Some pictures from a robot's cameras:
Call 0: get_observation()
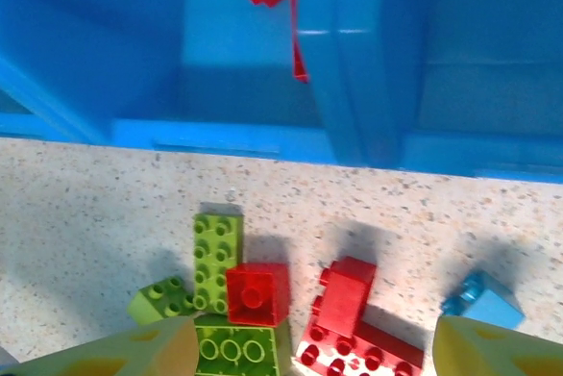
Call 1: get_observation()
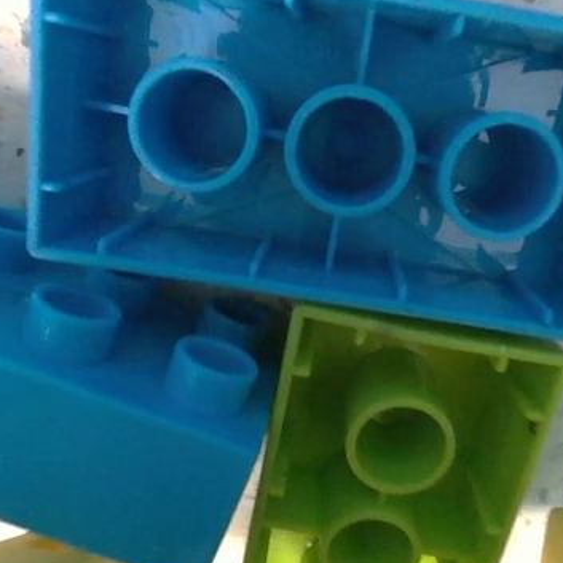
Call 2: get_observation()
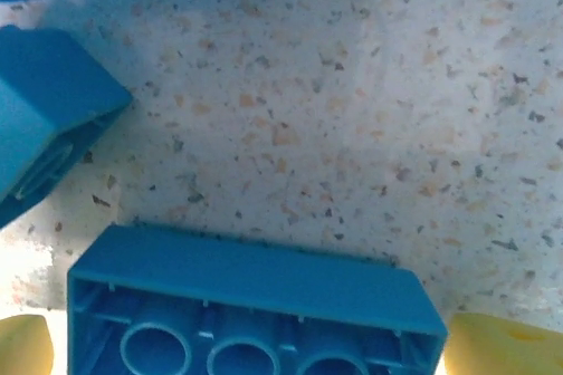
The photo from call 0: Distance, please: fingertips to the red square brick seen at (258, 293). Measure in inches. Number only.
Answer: 5.0
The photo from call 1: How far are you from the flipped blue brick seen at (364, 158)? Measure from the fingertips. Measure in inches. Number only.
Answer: 2.2
